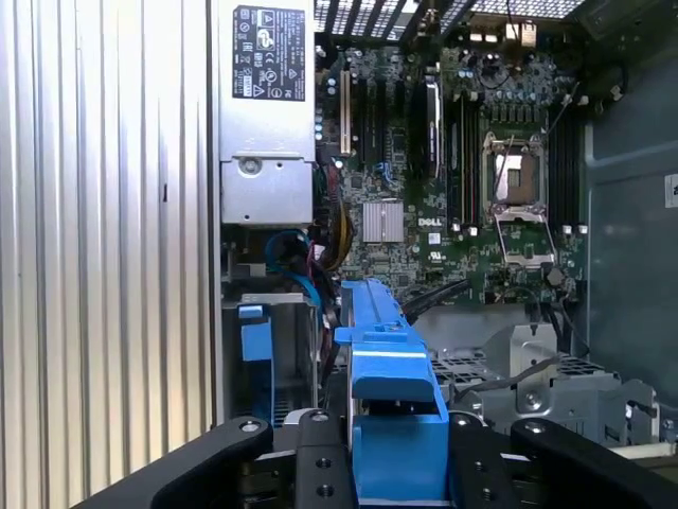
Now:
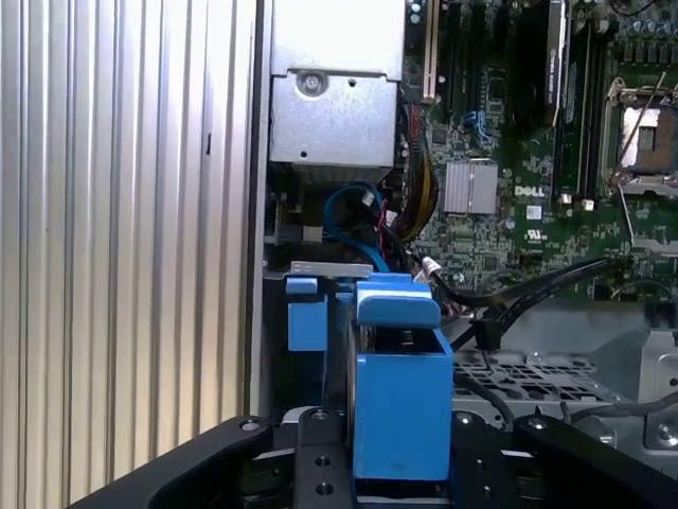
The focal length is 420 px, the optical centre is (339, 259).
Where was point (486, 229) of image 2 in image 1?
[398, 253]
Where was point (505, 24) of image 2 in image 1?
[403, 93]
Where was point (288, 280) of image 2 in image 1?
[240, 308]
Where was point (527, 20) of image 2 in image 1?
[417, 92]
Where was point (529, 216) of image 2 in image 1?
[430, 242]
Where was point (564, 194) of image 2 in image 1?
[454, 224]
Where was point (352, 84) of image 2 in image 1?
[279, 165]
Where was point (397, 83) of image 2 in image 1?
[312, 162]
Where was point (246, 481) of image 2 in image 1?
on the gripper
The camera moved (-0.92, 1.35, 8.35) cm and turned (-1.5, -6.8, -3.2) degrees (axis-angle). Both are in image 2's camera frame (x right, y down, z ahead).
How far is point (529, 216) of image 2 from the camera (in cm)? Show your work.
Match in image 1: (430, 242)
Lens distortion: small
Corrected for the turn = (430, 242) rotated by (1.5, 6.8, 3.2) degrees = (485, 237)
Parallax in x = 485 − 529 = -44 px
Pixels from centre = 485 − 339 = 146 px
Depth = (focal length × move right − pixels from centre × move ahead) / parallax = (420 × (-0.92) − 146 × 8.35) / (-44) = (-386.4 − 1219.1) / (-44) = -1605.5 / (-44) = 36.5 cm
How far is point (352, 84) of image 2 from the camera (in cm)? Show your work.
Match in image 1: (279, 165)
Lens distortion: small
Corrected for the turn = (279, 165) rotated by (1.5, 6.8, 3.2) degrees = (335, 152)
Parallax in y = 152 − 84 = 68 px
Pixels from centre = 152 − 259 = -107 px
Depth = (focal length × move down − pixels from centre × move ahead) / parallax = (420 × 1.35 − (-107) × 8.35) / 68 = (567 − (-893.45)) / 68 = 1460.45 / 68 = 21.5 cm
